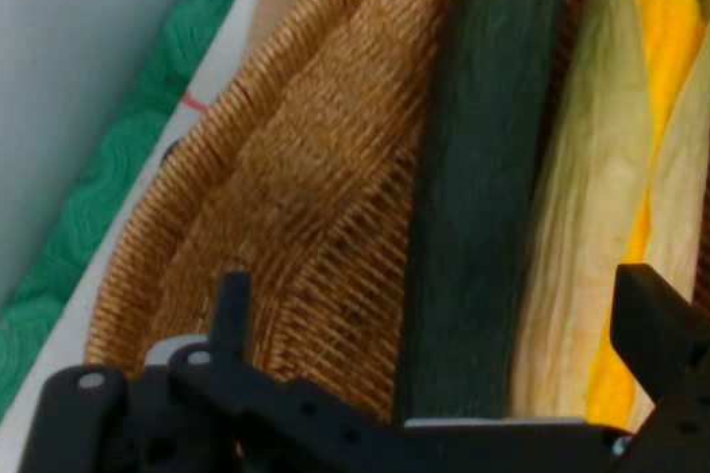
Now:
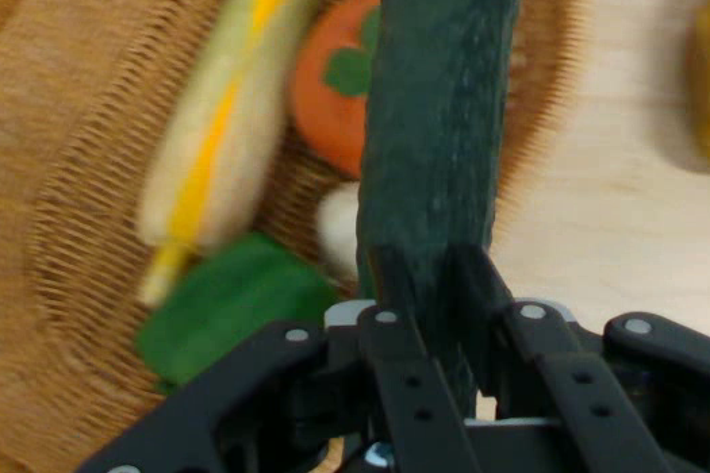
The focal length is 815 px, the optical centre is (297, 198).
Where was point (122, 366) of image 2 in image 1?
out of view
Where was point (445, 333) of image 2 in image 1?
out of view
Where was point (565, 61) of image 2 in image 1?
out of view
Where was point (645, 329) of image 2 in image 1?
out of view
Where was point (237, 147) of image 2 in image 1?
hidden
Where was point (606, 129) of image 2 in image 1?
out of view
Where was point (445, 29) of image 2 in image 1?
out of view
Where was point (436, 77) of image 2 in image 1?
out of view
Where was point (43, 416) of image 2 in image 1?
out of view
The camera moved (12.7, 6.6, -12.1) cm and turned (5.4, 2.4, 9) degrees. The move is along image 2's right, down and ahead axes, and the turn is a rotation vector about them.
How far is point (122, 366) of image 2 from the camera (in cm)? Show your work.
Match in image 1: out of view, so can't triangulate
Depth by eye ~ 40.7 cm
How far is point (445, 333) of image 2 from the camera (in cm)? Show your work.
Match in image 1: out of view, so can't triangulate
Depth by eye ~ 18.8 cm
